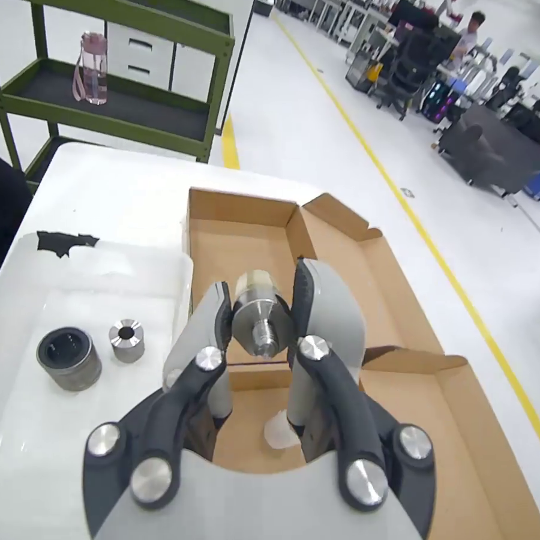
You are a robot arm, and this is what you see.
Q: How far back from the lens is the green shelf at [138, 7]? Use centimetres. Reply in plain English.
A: The camera is separated from the green shelf at [138, 7] by 65.4 centimetres.
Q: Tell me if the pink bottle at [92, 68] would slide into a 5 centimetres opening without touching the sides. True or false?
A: False.
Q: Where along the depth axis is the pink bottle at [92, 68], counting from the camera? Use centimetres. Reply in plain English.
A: From where the picture was taken, the pink bottle at [92, 68] is about 91.0 centimetres away.
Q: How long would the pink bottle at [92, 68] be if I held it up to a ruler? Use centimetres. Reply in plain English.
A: The actual length of the pink bottle at [92, 68] is close to 21.5 centimetres.
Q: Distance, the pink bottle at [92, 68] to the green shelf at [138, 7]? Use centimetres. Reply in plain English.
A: In the real scene, the pink bottle at [92, 68] and the green shelf at [138, 7] are separated by 38.2 centimetres, point to point.
